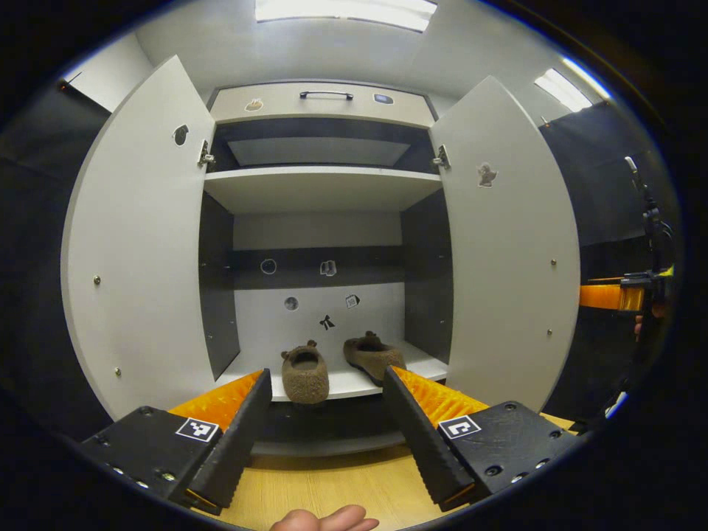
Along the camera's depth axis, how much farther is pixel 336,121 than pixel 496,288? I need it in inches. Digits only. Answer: 3.8
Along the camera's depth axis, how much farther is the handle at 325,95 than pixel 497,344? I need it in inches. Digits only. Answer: 3.4
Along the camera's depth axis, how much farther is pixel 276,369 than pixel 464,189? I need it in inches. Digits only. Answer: 2.8
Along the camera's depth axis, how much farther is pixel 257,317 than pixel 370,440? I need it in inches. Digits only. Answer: 6.8
